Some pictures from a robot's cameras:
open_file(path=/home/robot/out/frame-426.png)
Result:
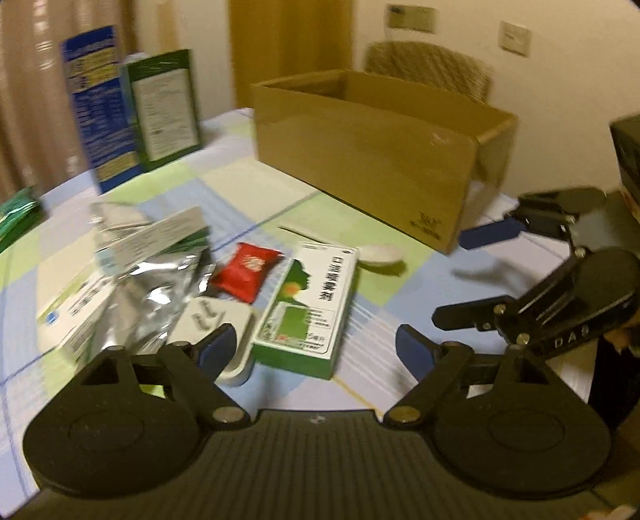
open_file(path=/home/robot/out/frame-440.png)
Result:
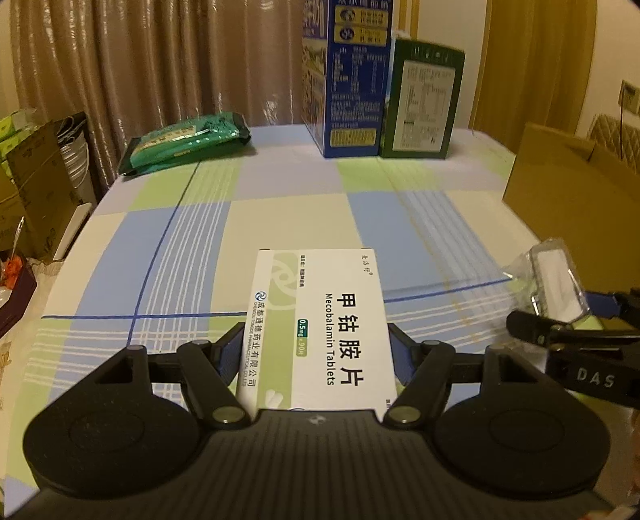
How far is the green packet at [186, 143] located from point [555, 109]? 98.0 cm.
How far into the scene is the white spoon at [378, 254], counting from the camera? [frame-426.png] 27.8 cm.
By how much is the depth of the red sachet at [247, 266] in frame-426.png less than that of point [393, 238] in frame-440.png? 4.8 cm.
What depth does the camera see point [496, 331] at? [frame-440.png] 22.7 cm.
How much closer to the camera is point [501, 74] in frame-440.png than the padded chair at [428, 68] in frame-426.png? 18.2 cm.
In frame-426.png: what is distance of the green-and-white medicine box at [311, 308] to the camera 21.4 cm.
